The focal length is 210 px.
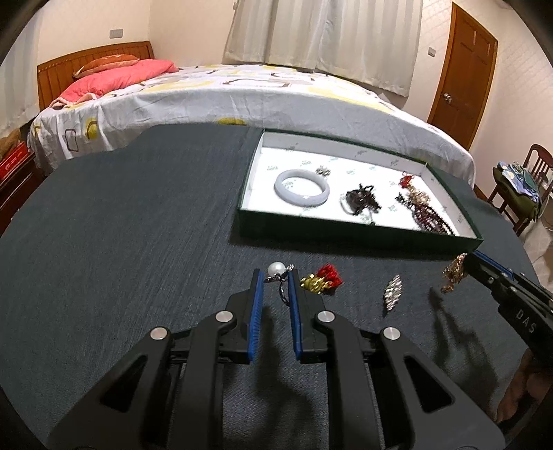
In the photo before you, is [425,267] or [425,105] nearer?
[425,267]

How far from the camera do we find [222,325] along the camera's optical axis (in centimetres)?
7.2

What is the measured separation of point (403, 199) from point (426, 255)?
9.9cm

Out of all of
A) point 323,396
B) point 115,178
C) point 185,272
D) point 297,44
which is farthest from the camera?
point 297,44

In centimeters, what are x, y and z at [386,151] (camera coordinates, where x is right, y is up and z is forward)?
(20.2, 13.1, 33.6)

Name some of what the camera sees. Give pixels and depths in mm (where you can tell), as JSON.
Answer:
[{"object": "pearl keyring", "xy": [276, 268]}, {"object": "wooden door", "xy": [463, 69]}, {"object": "patterned sheet", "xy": [241, 93], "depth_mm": 476}, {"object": "silver brooch", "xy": [392, 294], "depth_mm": 163}, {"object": "gold ornament", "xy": [454, 272], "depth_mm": 144}, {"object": "white floor", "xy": [335, 208], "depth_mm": 247}]

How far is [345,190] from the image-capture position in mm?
278

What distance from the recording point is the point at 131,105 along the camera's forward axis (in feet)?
1.56

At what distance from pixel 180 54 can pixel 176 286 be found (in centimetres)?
221.7

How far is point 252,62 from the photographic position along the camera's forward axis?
4.732 ft

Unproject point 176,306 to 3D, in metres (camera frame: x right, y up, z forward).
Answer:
(-0.077, -0.064, 0.144)

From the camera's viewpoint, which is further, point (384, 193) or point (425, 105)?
point (425, 105)

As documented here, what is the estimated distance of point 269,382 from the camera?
0.370 ft

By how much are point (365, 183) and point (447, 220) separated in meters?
0.16

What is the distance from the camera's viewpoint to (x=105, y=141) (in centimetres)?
51.7

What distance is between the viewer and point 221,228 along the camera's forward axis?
20.8 centimetres

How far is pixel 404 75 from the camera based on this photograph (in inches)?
51.81

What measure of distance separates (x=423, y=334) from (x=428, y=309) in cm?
2.9
